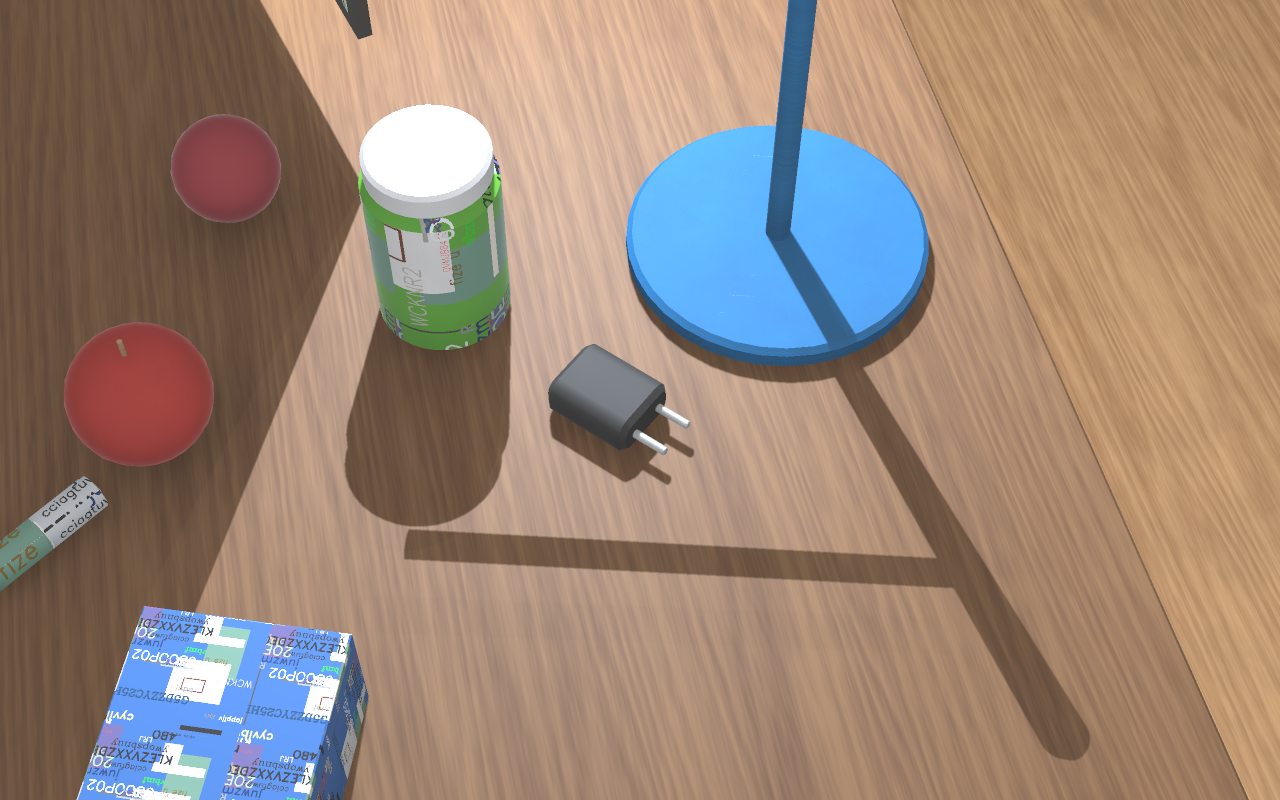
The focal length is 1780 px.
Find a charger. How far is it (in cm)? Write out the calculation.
Pixel: (610, 399)
Edges: (600, 437), (640, 370)
Span in pixels = √((640 − 600)² + (437 − 370)²) = 78 px
True span ≈ 3.9 cm
Depth = focal length × true span ÷ span in pixels = 1780 × 3.9 ÷ 78 = 89.0 cm
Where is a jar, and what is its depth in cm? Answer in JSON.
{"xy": [435, 226], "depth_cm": 82.3}
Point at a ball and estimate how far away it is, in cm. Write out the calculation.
Pixel: (225, 168)
Edges: (171, 168), (280, 168)
Span in pixels = 280 − 171 = 109 px
True span ≈ 5.5 cm
Depth = focal length × true span ÷ span in pixels = 1780 × 5.5 ÷ 109 = 89.8 cm
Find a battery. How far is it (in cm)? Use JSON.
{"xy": [48, 528], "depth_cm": 82.3}
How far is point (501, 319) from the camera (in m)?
0.906
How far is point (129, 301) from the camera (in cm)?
92.2
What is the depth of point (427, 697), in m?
0.793
